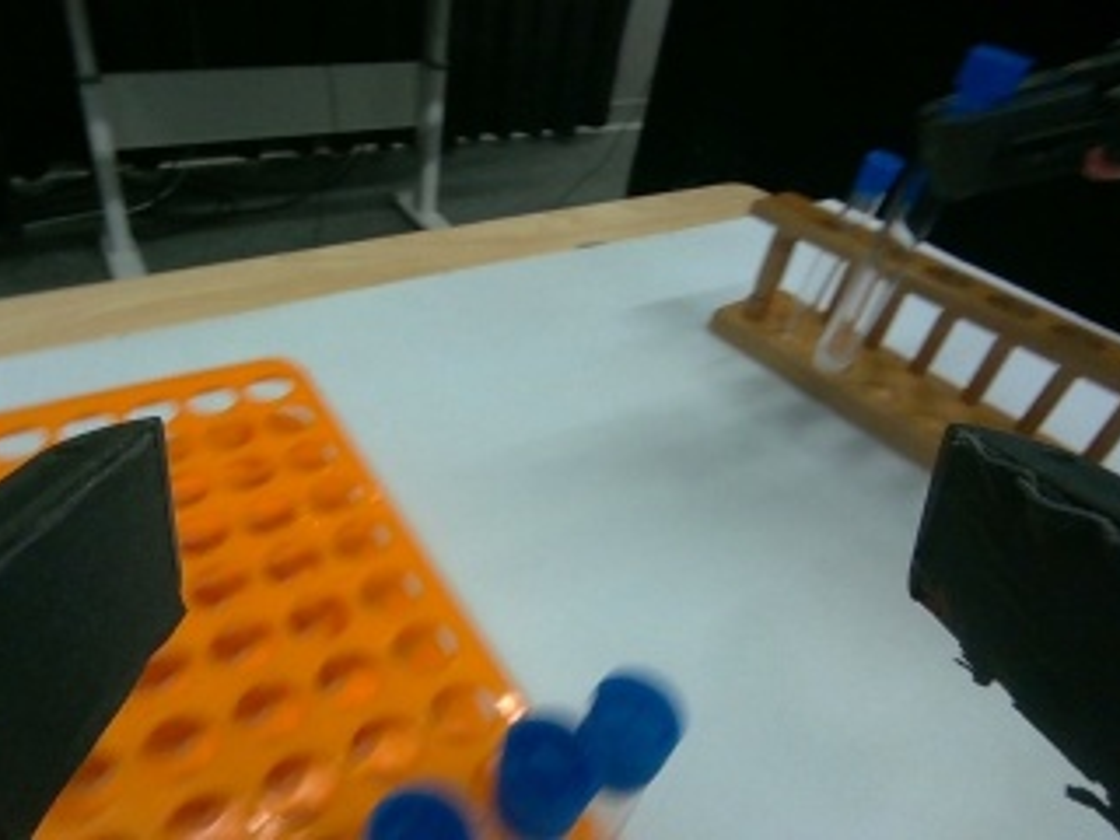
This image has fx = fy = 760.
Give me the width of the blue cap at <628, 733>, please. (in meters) 0.015m
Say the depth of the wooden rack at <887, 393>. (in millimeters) 411mm
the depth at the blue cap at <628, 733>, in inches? 5.0in
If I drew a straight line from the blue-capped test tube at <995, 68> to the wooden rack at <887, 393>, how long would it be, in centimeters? 21.7cm
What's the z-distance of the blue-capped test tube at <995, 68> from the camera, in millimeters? 226mm
